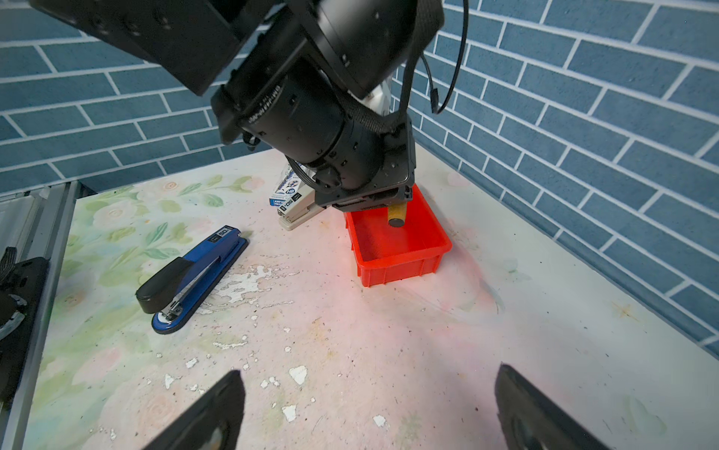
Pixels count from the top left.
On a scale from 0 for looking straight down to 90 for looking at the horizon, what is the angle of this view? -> 46°
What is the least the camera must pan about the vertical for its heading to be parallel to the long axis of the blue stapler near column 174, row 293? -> 25°
